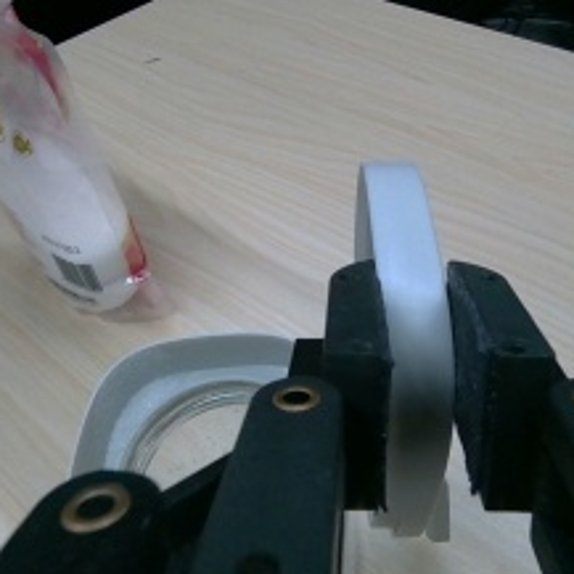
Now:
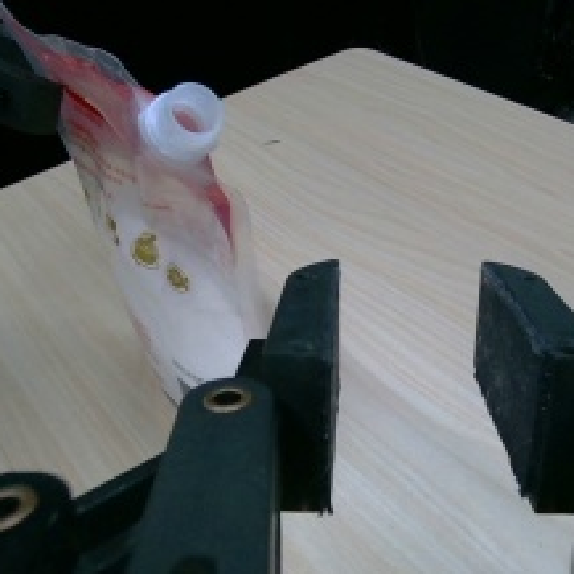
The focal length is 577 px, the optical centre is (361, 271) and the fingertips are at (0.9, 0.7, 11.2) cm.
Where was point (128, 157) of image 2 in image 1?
out of view
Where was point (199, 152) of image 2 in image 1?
out of view
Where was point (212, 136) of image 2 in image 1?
out of view
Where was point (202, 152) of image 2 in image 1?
out of view
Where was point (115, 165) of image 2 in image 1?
out of view
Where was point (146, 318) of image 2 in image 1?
[11, 200]
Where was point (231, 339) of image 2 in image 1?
[85, 200]
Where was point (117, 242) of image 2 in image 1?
out of view
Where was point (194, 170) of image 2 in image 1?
[0, 17]
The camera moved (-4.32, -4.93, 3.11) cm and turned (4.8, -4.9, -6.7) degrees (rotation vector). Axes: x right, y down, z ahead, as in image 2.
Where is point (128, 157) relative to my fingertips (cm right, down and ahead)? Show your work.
In image 1: out of view, so can't triangulate
Depth by eye ≈ 22.1 cm
Right of the camera = (x - centre x) × depth / focal length = (128 - 361) × 22.1 / 577 = -8.9 cm
Down from the camera = (y - centre y) × depth / focal length = (157 - 271) × 22.1 / 577 = -4.4 cm
From the fingertips = (right, down, depth) - fingertips = (-8.9, -4.4, 22.1) - (0.9, 0.7, 11.2) = (-9.8, -5.1, 10.9) cm
Between the fingers? no
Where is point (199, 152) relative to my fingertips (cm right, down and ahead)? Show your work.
In image 1: out of view, so can't triangulate
Depth by eye ≈ 16.8 cm
Right of the camera = (x - centre x) × depth / focal length = (199 - 361) × 16.8 / 577 = -4.7 cm
Down from the camera = (y - centre y) × depth / focal length = (152 - 271) × 16.8 / 577 = -3.5 cm
From the fingertips = (right, down, depth) - fingertips = (-4.7, -3.5, 16.8) - (0.9, 0.7, 11.2) = (-5.6, -4.2, 5.6) cm
Between the fingers? no
